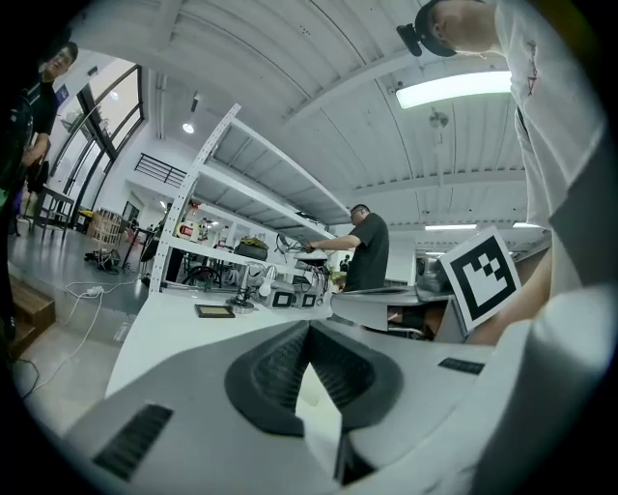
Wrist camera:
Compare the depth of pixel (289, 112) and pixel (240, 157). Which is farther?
pixel (289, 112)
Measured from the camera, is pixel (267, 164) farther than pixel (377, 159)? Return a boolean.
False
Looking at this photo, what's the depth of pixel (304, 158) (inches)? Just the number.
86.4
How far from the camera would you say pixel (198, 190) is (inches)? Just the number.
36.3
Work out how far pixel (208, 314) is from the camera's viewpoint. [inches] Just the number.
18.0
